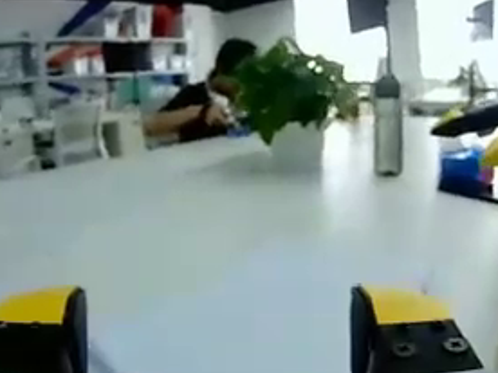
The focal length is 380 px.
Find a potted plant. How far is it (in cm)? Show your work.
Pixel: (295, 90)
Opposite edges: (257, 130), (342, 70)
Span in the image = sqrt((342 - 257)^2 + (130 - 70)^2) = 104 px
True span ≈ 25.8 cm
Depth = focal length * true span / span in the image = 380 * 25.8 / 104 = 94.3 cm
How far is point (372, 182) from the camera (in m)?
0.806
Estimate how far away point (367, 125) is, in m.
1.785
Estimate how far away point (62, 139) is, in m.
2.952
